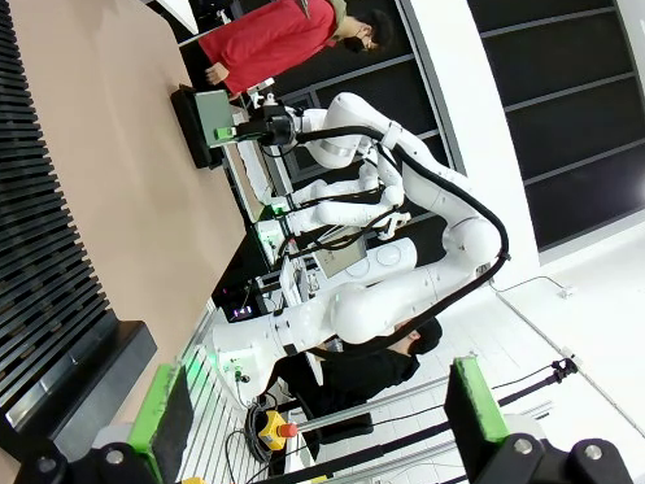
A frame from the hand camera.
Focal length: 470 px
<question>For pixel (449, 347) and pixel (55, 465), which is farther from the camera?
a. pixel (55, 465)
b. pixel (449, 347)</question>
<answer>b</answer>
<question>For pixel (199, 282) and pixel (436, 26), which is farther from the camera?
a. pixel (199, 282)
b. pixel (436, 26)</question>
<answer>b</answer>
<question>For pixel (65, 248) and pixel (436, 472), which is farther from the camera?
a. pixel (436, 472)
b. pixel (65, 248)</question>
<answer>a</answer>
